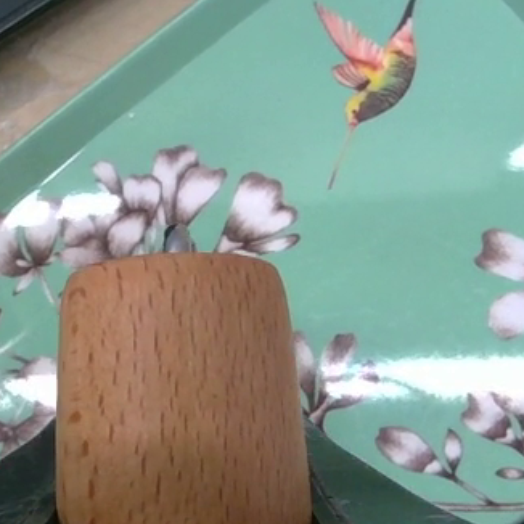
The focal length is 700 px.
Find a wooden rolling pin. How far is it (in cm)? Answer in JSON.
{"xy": [182, 452], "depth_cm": 7.4}
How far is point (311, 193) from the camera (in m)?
0.269
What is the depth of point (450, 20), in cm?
27.2
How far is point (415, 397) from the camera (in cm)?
25.5
